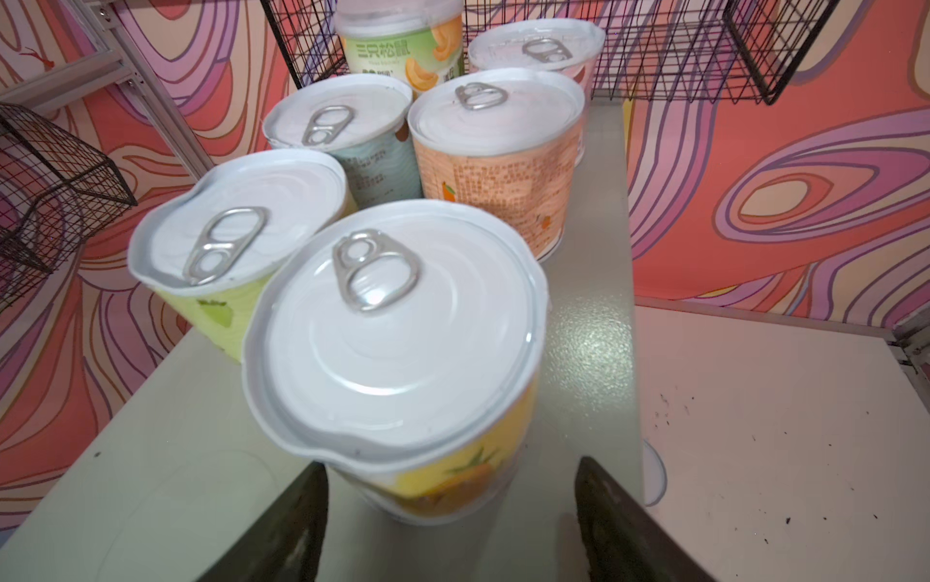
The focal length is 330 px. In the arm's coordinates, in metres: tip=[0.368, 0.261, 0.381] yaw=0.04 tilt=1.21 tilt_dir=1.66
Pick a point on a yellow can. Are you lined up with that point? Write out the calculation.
Yellow can: at (397, 342)
Spot straight below the gripper: (442, 475)
Error right in the picture: about -0.005 m
Error up in the picture: about 0.017 m
Picture right, in the arm's axes = (cos(yaw), sin(yaw)) = (cos(0.04), sin(0.04)) = (0.999, 0.040)
Picture up, in the arm's axes = (-sin(yaw), cos(yaw)) = (-0.040, 0.999)
Move = error right * picture right + error up * picture up = -0.005 * (0.999, 0.040) + 0.017 * (-0.040, 0.999) = (-0.006, 0.017) m
New position = tip + move = (0.368, 0.261) + (-0.006, 0.017) = (0.362, 0.278) m
Length of the move = sqrt((-0.006)^2 + 0.017^2) = 0.018 m
Lined up (within 0.02 m)? 0.018 < 0.02, so yes
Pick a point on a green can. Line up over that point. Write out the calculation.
Green can: at (237, 237)
Spot straight below the gripper: (442, 475)
Error right in the picture: about -0.065 m
Error up in the picture: about 0.061 m
Picture right, in the arm's axes = (cos(yaw), sin(yaw)) = (cos(0.04), sin(0.04)) = (0.999, 0.040)
Picture up, in the arm's axes = (-sin(yaw), cos(yaw)) = (-0.040, 0.999)
Move = error right * picture right + error up * picture up = -0.065 * (0.999, 0.040) + 0.061 * (-0.040, 0.999) = (-0.067, 0.058) m
New position = tip + move = (0.368, 0.261) + (-0.067, 0.058) = (0.301, 0.319) m
Length of the move = sqrt((-0.067)^2 + 0.058^2) = 0.089 m
Lined up to begin with (within 0.02 m)? 0.089 >= 0.02, so no
